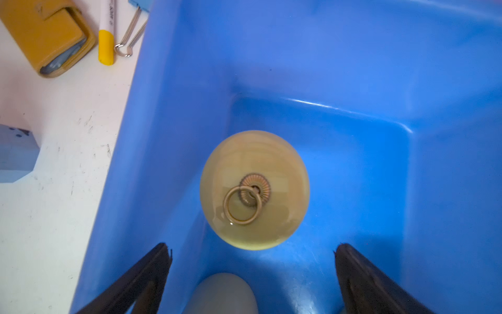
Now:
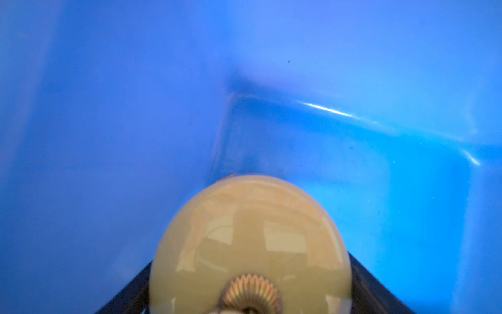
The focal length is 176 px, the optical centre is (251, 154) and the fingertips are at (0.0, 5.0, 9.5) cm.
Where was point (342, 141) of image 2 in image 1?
[315, 122]
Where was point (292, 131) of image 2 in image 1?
[277, 117]
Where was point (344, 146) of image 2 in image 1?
[317, 126]
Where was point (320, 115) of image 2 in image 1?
[297, 105]
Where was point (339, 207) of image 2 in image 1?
[319, 165]
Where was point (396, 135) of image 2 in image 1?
[354, 116]
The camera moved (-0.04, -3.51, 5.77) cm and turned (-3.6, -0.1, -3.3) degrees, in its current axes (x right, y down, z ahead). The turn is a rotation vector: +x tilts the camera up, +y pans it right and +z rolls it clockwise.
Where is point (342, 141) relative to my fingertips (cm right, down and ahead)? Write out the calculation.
Same point in image 1: (315, 122)
Lens distortion: small, but non-square pixels can throw off triangulation
Depth ≈ 16.0 cm
Right of the camera = (x - centre x) · depth / focal length = (342 - 251) · 16.0 / 176 = 8.3 cm
Down from the camera = (y - centre y) · depth / focal length = (141 - 154) · 16.0 / 176 = -1.2 cm
Offset = (right, down, depth) - fingertips = (8.3, -1.2, 16.0) - (0.0, 5.0, 9.5) = (8.3, -6.2, 6.5) cm
If I closed now, would that point be between the fingertips? no
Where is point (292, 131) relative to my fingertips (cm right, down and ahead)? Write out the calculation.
Same point in image 1: (277, 117)
Lens distortion: small, but non-square pixels can throw off triangulation
Depth ≈ 15.9 cm
Right of the camera ≈ 3.7 cm
Down from the camera ≈ -1.9 cm
Offset = (right, down, depth) - fingertips = (3.7, -1.9, 15.9) - (0.0, 5.0, 9.5) = (3.7, -6.9, 6.4) cm
If I closed now, would that point be between the fingertips? no
